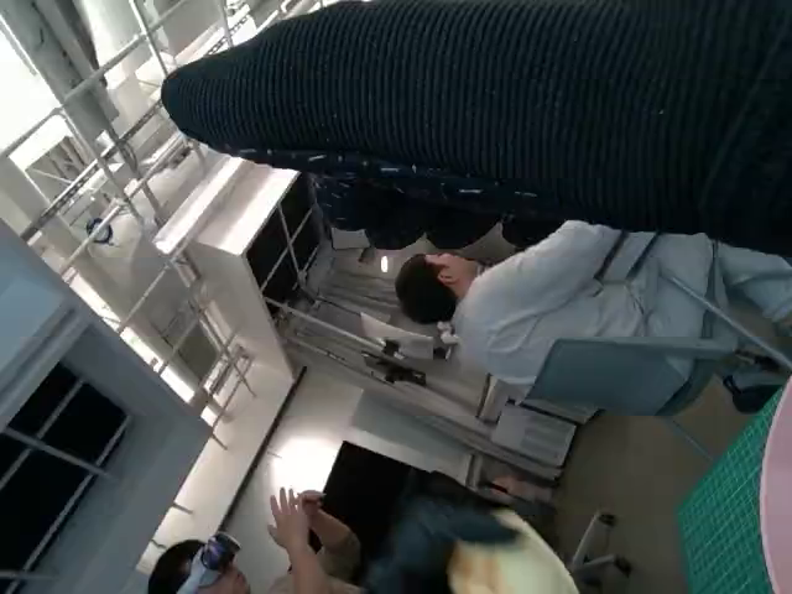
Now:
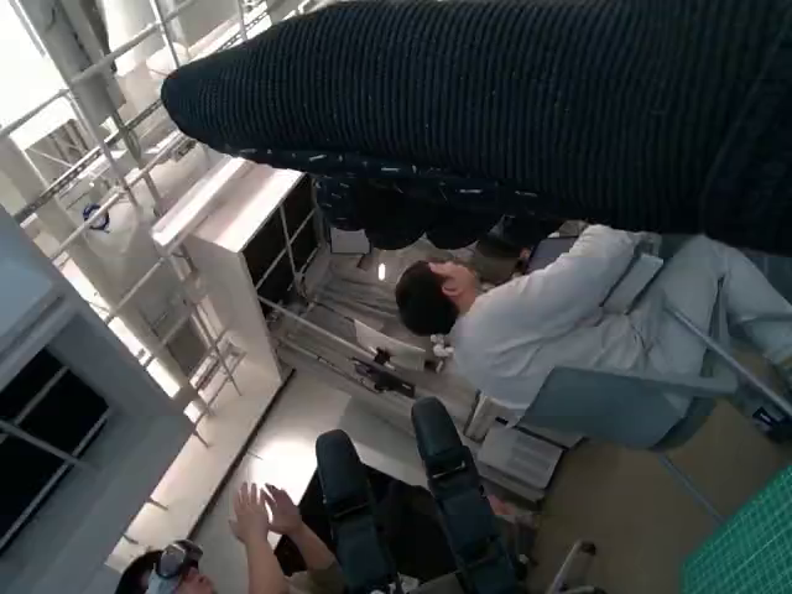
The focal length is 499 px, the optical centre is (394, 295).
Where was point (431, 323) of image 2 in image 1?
[432, 310]
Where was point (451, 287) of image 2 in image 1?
[447, 275]
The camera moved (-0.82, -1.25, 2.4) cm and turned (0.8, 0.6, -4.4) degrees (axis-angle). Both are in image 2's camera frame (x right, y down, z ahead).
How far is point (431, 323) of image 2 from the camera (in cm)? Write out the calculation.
Same point in image 1: (432, 310)
Lens distortion: small
Corrected for the turn = (432, 310) rotated by (-0.8, -0.6, 4.4) degrees = (425, 320)
Parallax in x = 425 − 431 = -6 px, too small to triangulate
Depth by eye ≈ 113.8 cm
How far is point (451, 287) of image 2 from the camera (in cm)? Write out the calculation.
Same point in image 1: (447, 275)
Lens distortion: small
Corrected for the turn = (447, 275) rotated by (-0.8, -0.6, 4.4) degrees = (443, 286)
Parallax in x = 443 − 451 = -8 px, too small to triangulate
Depth by eye ≈ 110.6 cm
